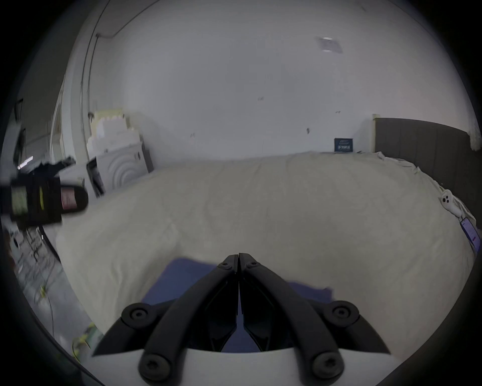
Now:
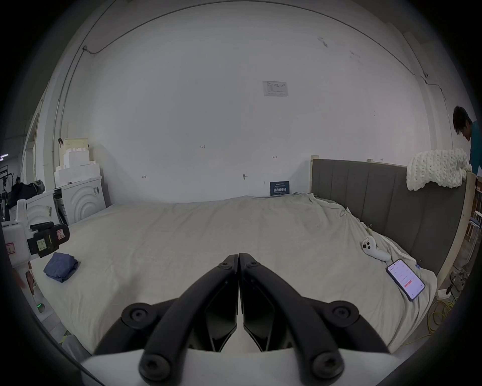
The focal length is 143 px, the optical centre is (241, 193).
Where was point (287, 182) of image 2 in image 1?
[350, 140]
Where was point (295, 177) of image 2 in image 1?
[358, 135]
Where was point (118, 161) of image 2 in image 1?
[160, 123]
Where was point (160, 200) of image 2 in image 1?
[212, 159]
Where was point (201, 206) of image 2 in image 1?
[266, 159]
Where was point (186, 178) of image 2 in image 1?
[244, 132]
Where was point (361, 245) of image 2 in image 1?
[440, 200]
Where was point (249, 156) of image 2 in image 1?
[313, 109]
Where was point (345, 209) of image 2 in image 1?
[416, 167]
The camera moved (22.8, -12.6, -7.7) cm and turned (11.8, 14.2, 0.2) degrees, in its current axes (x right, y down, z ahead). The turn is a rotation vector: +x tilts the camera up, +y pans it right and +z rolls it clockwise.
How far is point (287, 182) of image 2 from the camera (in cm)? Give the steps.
In image 1: (350, 140)
Lens distortion: too large to triangulate
Depth by eye ≈ 123.0 cm
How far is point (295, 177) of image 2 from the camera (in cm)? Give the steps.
In image 1: (358, 135)
Lens distortion: too large to triangulate
Depth by eye ≈ 121.8 cm
